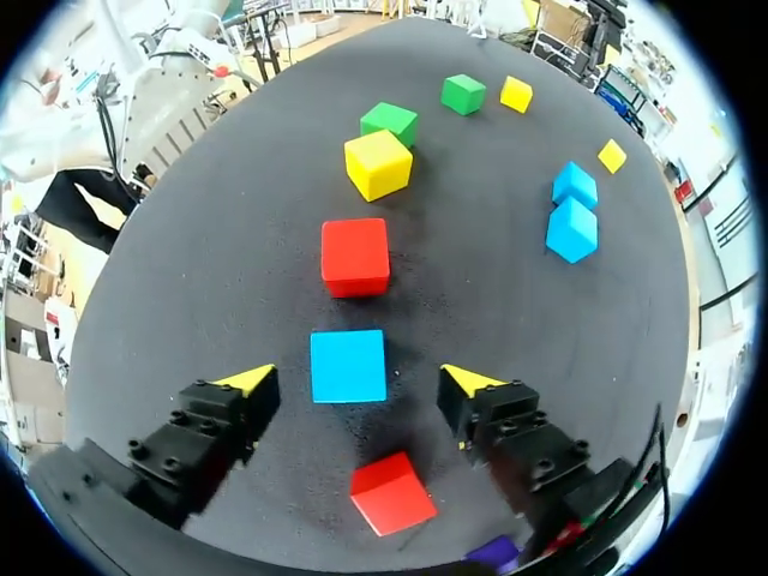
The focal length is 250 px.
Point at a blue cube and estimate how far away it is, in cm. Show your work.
Location: (349, 366)
Edge pixels: (309, 368), (385, 365)
Span in pixels = sqrt((385 - 309)**2 + (368 - 365)**2) = 76 px
True span ~ 3.1 cm
Depth = focal length * true span / span in pixels = 250 * 3.1 / 76 = 10.2 cm
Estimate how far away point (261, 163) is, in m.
0.171
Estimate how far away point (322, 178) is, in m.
0.164
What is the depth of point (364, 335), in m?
0.101
